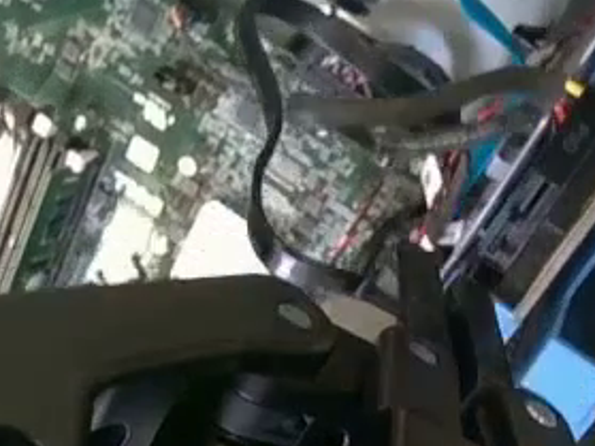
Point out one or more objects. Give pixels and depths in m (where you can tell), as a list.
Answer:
- dark cables (370, 105)
- disk (581, 210): 0.195 m

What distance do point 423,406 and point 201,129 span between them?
0.284 metres

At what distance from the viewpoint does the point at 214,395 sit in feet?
0.344

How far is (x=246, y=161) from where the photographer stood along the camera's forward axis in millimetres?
373

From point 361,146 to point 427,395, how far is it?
0.245m

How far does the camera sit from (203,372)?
9.9 centimetres

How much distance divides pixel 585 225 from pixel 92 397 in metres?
0.147

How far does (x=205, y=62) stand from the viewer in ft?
1.209

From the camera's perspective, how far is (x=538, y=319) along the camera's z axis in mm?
212

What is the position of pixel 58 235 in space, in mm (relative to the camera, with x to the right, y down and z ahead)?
(-109, 7, 409)

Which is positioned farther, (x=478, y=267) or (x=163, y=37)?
(x=163, y=37)

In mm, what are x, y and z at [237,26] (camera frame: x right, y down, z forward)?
(-22, -76, 352)

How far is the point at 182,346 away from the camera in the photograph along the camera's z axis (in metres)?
0.097

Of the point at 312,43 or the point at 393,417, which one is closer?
the point at 393,417

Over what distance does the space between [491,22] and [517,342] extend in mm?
82

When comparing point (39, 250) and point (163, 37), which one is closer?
point (163, 37)

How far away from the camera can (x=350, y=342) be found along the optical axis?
121mm

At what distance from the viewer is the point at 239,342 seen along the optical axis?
0.103 metres
